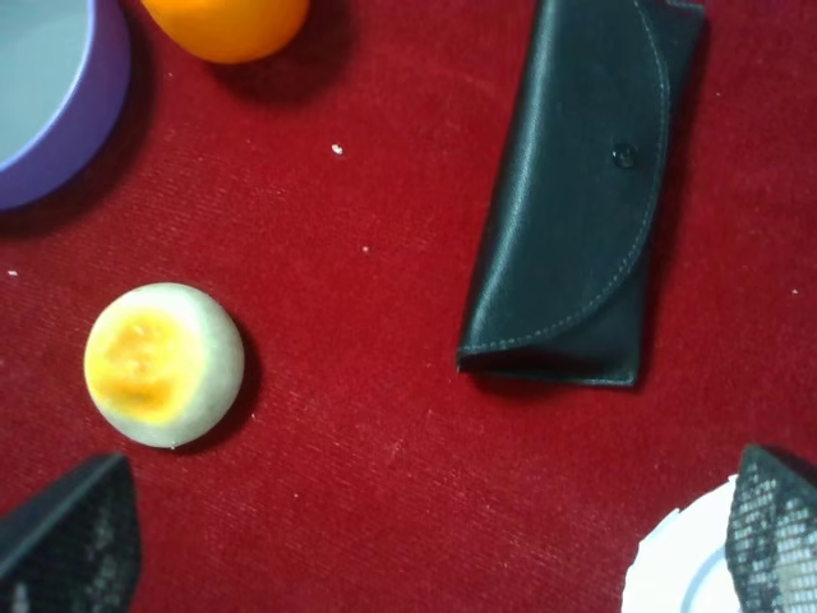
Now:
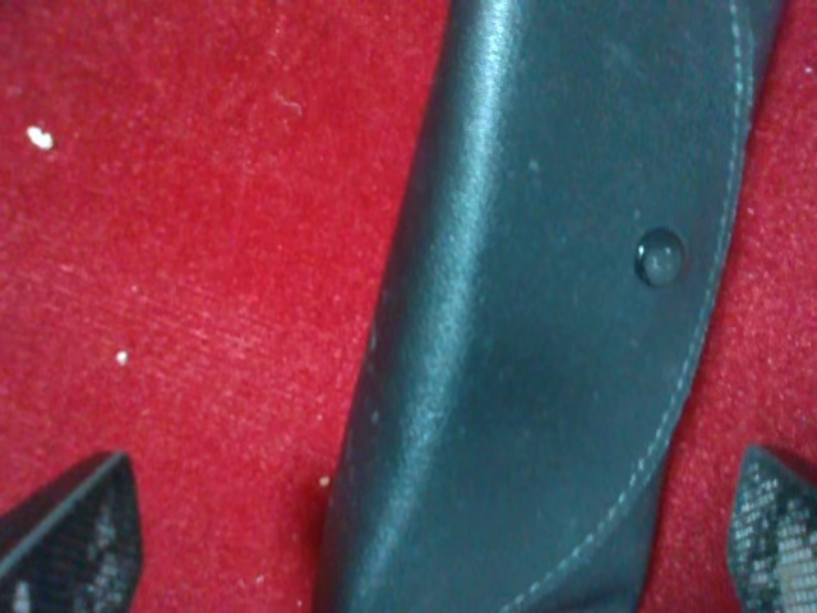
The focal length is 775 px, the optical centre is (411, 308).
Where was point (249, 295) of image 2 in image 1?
[429, 218]
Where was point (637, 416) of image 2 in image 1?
[620, 235]
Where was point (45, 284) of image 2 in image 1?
[332, 217]
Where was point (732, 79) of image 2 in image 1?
[657, 82]
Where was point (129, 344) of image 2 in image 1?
[369, 244]
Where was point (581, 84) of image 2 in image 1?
[580, 79]
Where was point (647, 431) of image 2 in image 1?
[627, 244]
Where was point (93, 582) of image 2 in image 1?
on the gripper
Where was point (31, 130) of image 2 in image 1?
[333, 146]
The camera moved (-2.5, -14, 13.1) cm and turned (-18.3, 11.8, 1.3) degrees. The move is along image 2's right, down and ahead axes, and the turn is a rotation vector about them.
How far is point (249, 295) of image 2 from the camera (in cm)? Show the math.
Match in image 1: (429, 218)
Lens distortion: small
Corrected for the turn = (429, 218) rotated by (18.3, -11.8, -1.3) degrees = (255, -56)
Parallax in y = -56 − 295 = -351 px
Pixels from centre = -56 − 308 = -364 px
Depth = (focal length × move down − pixels from centre × move ahead) ÷ parallax = (775 × (-14) − (-364) × 13.1) ÷ (-351) = (-10850 − (-4768.4)) ÷ (-351) = -6081.6 ÷ (-351) = 17.3 cm
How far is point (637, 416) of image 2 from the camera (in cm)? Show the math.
Match in image 1: (620, 235)
Lens distortion: small
Corrected for the turn = (620, 235) rotated by (18.3, -11.8, -1.3) degrees = (460, -29)
Parallax in y = -29 − 416 = -445 px
Pixels from centre = -29 − 308 = -337 px
Depth = (focal length × move down − pixels from centre × move ahead) ÷ parallax = (775 × (-14) − (-337) × 13.1) ÷ (-445) = (-10850 − (-4414.7)) ÷ (-445) = -6435.3 ÷ (-445) = 14.5 cm
